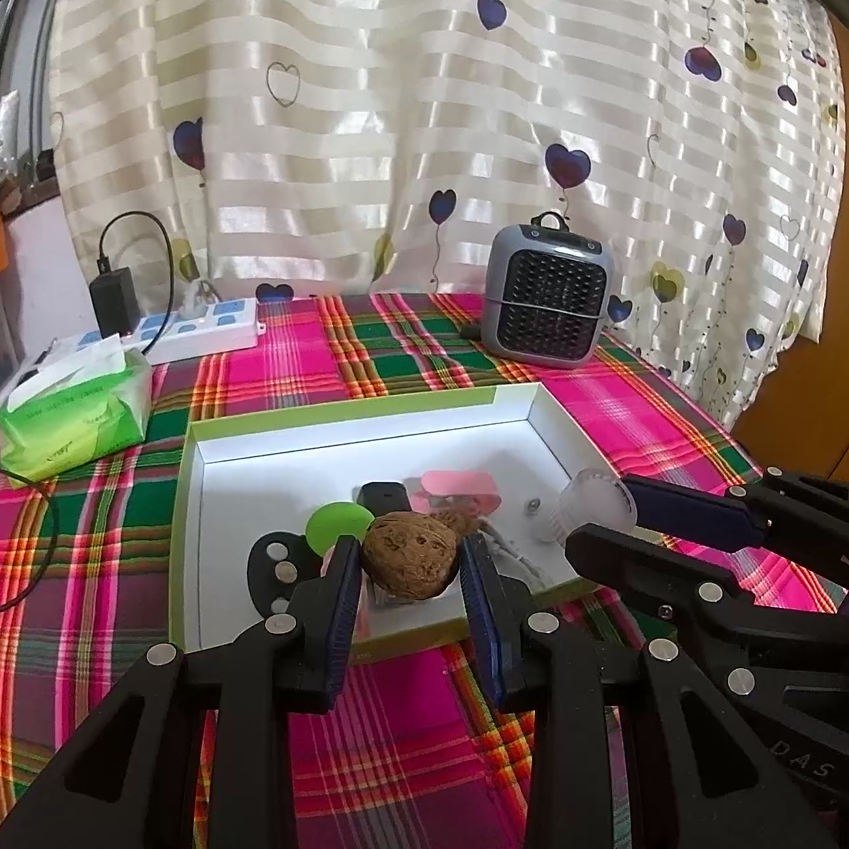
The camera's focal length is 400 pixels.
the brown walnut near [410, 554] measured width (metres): 0.03
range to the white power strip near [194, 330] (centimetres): 34
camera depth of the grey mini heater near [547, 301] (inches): 13
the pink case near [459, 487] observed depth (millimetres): 215
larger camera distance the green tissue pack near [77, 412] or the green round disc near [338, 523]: green tissue pack
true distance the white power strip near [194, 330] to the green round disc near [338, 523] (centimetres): 27
